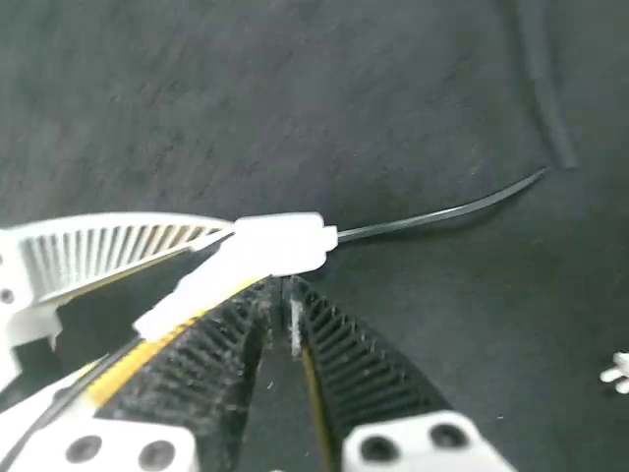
From the lens, the surface at 393,123 is about 24.5cm away.
The segment joining the plug seen at 281,247 and the surface at 520,145 has a length of 14.3cm.
In this photo, of the surface at 226,236 and the plug seen at 281,247, the one closer to the camera is the surface at 226,236.
The camera is separated from the surface at 567,88 by 24.1cm.
